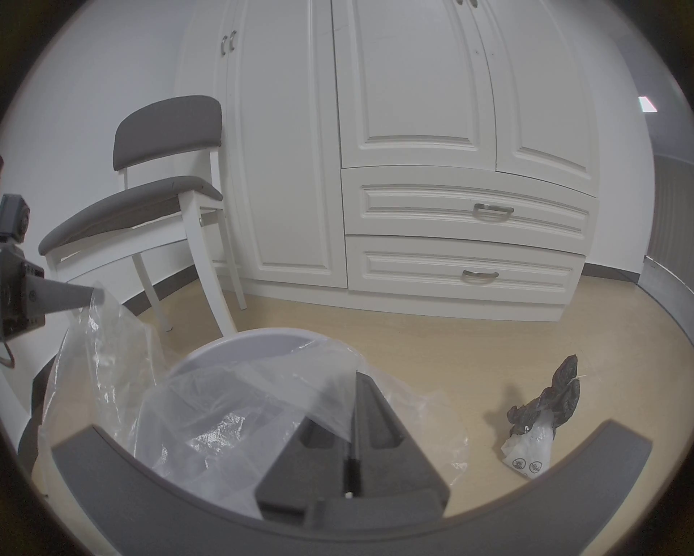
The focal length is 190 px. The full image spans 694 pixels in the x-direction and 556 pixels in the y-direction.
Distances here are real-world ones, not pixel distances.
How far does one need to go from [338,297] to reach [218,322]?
40.5 centimetres

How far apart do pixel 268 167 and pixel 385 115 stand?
1.208 ft

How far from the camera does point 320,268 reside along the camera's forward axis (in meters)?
0.611

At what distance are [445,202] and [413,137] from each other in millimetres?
179

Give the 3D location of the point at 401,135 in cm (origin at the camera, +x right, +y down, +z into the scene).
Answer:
(13.3, -35.0, 38.2)

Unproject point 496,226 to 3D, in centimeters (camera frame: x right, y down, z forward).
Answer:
(38.9, -13.6, 40.1)

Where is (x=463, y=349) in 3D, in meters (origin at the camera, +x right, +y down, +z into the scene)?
(0.312, 0.189, 0.439)

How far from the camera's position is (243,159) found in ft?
1.661

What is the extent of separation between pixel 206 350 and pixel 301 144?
53.3 centimetres

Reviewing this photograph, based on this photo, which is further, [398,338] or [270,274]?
[270,274]

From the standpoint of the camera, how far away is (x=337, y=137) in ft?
1.375

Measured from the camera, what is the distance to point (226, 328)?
307 millimetres

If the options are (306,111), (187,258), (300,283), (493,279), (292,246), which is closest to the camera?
(306,111)

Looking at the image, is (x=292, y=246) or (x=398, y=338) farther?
(x=292, y=246)

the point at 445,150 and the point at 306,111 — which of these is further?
the point at 306,111

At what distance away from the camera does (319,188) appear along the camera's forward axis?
0.494m

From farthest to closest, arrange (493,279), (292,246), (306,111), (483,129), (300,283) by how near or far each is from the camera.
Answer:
(300,283) > (292,246) > (493,279) > (306,111) > (483,129)

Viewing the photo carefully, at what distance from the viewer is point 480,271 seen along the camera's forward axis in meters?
0.468

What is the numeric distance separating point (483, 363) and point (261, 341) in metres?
0.501

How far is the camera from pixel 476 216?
0.409m

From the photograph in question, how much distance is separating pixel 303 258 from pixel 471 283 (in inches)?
20.82

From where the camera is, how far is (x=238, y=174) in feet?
1.750

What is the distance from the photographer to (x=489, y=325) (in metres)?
0.505
